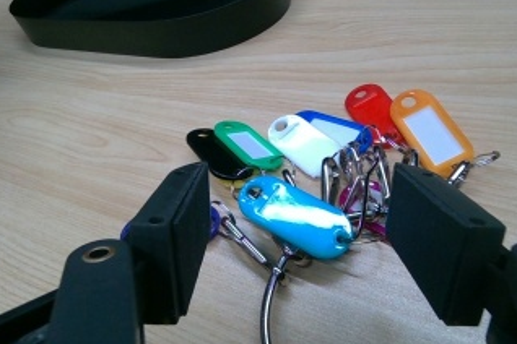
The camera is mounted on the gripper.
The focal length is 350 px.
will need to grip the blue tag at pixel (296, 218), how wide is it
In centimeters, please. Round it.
about 2 cm
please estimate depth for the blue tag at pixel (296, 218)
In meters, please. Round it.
about 0.14 m
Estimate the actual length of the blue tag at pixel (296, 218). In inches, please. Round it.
about 2 in
